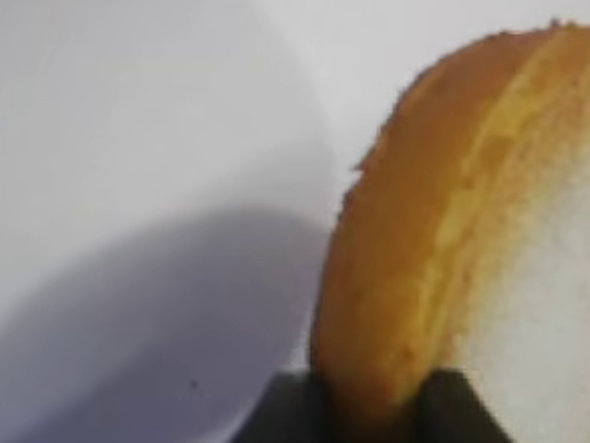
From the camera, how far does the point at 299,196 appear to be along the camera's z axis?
7.84 inches

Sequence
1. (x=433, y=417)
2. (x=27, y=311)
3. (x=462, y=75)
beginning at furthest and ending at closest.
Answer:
(x=27, y=311), (x=462, y=75), (x=433, y=417)

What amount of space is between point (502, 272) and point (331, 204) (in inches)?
3.12

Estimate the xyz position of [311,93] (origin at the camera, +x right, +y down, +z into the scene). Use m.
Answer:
(0.003, -0.026, 0.200)

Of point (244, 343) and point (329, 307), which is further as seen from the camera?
point (244, 343)

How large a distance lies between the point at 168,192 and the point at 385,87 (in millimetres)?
54

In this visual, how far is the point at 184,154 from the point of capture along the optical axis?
7.32 inches

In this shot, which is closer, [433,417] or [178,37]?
[433,417]

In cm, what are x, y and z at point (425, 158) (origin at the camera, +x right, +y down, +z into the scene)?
(1.6, -0.8, 11.9)

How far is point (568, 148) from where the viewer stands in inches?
5.21

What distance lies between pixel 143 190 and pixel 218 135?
1.8 centimetres

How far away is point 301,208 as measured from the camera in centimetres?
20.0

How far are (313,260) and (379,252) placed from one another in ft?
0.281

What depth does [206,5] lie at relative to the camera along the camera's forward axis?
18.7 cm

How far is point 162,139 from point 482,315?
80mm

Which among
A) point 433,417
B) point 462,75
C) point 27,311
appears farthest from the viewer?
point 27,311

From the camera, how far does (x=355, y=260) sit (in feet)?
0.390

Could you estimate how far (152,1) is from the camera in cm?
18.1

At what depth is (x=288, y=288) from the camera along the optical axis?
20.0 centimetres

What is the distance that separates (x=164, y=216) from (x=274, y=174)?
25 millimetres

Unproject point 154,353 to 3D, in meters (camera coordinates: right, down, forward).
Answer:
(-0.026, 0.025, 0.185)

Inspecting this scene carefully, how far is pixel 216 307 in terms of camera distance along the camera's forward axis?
191 mm

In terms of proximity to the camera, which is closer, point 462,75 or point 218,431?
point 462,75
